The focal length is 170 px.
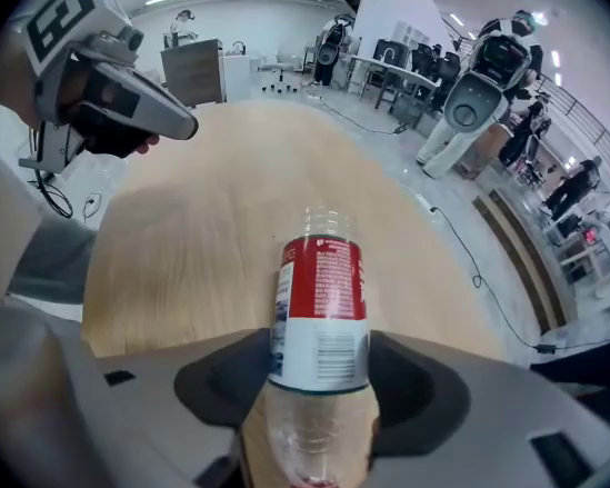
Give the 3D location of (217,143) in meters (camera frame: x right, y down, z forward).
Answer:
(-0.168, -0.190, 0.276)

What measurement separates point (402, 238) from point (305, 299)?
0.162 metres

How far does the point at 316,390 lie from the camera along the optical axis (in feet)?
0.254

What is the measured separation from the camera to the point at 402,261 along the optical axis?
17.7cm

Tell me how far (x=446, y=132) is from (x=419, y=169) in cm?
43.8

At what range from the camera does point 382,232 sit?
0.643 feet

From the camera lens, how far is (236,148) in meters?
0.268

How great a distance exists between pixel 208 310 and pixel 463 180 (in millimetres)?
2317

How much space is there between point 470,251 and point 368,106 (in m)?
2.672

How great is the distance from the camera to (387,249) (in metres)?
0.184

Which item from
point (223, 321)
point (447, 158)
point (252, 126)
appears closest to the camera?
point (223, 321)

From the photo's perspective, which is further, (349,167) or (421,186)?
(421,186)

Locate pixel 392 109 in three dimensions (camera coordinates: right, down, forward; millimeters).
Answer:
(1400, -2230, 2127)

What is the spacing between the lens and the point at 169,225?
17.5 cm

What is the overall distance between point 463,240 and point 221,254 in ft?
4.398

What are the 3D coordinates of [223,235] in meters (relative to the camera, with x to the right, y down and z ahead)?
(-0.089, -0.010, 0.175)

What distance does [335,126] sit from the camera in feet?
1.180

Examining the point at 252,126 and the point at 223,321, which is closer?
the point at 223,321

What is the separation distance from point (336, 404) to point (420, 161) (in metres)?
1.839

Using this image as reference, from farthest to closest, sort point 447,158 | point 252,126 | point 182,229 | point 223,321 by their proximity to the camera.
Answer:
point 447,158 > point 252,126 > point 182,229 > point 223,321

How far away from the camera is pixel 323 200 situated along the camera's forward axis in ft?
0.702

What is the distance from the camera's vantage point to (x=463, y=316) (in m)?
0.145

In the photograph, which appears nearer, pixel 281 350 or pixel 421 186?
pixel 281 350
